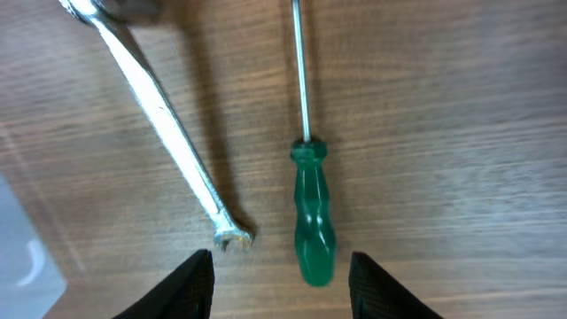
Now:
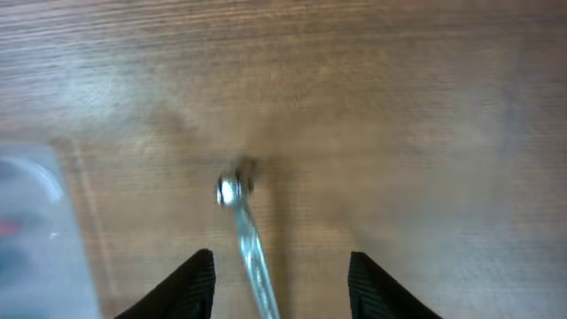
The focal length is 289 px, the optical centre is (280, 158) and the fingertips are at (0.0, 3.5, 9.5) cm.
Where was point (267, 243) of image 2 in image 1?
[190, 106]
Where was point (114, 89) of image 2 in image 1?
out of view
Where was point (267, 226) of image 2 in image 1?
[186, 83]
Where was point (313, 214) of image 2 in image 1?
[242, 58]
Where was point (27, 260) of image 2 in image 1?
out of view
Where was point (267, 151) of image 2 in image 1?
out of view
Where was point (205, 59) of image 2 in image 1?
out of view
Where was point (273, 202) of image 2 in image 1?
[189, 49]
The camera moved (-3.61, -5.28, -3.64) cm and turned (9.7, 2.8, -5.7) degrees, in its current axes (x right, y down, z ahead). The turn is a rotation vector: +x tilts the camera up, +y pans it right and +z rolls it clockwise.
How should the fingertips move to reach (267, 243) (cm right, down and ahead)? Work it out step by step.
In image 1: (190, 106)
Lens distortion: small
With the camera's turn undone = (190, 106) rotated by (-9.7, -2.8, 5.7) degrees = (179, 146)
Parallax in y = 146 - 243 = -97 px
Pixels from centre = 146 - 158 = -12 px
Depth = (focal length · move down - pixels from centre · move ahead) / parallax = (289 · (-5.28) - (-12) · (-3.64)) / (-97) = (-1525.92 - 43.68) / (-97) = -1569.6 / (-97) = 16.2 cm
Right of the camera = (x - centre x) · depth / focal length = (267 - 280) · 16.2 / 289 = -0.7 cm
Down from the camera = (y - centre y) · depth / focal length = (243 - 158) · 16.2 / 289 = 4.8 cm
From the fingertips = (right, down, depth) - fingertips = (-0.7, 4.8, 16.2) - (0.0, 3.5, 9.5) = (-0.7, 1.3, 6.7) cm
Would closing now pinch that exact spot? no
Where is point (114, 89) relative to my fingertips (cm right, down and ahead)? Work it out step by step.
In image 1: out of view, so can't triangulate
Depth ≈ 15.1 cm
Right of the camera ≈ -8.8 cm
Down from the camera ≈ -3.7 cm
From the fingertips = (right, down, depth) - fingertips = (-8.8, -3.7, 15.1) - (0.0, 3.5, 9.5) = (-8.8, -7.2, 5.6) cm
Would closing now pinch that exact spot? no
